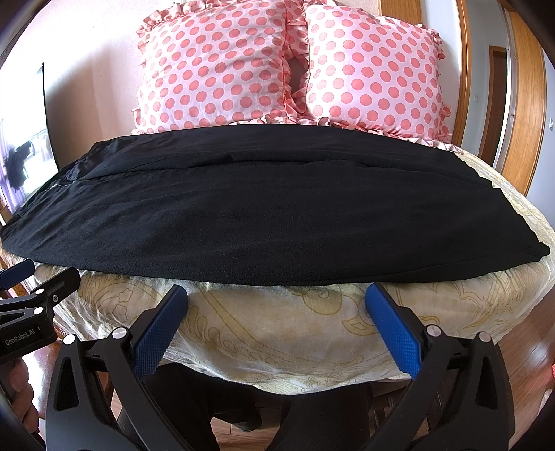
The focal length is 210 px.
Tell me the distance between the camera and the spot at pixel (404,273). I need it in inches. Format: JSON
=> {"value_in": 4.4}
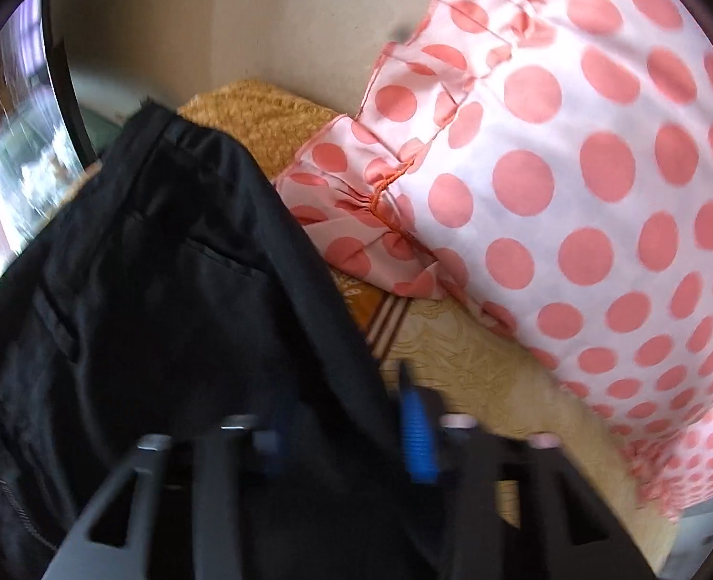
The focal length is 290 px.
Tell me the distance between the camera and the spot at pixel (257,348). I need it in inches. Format: JSON
=> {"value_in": 4.3}
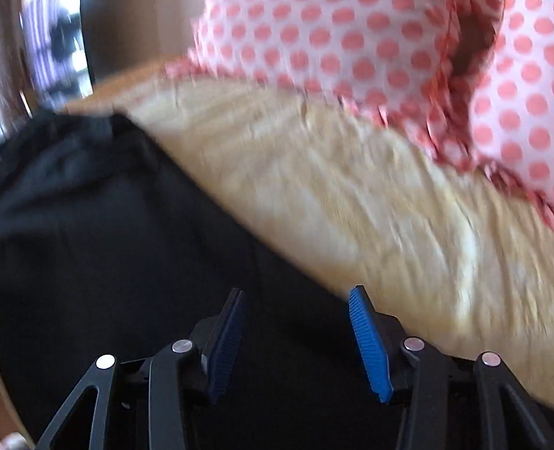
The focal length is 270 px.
Tell me the distance between the camera and the spot at pixel (274,245). I need it in inches. Format: JSON
=> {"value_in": 7.3}
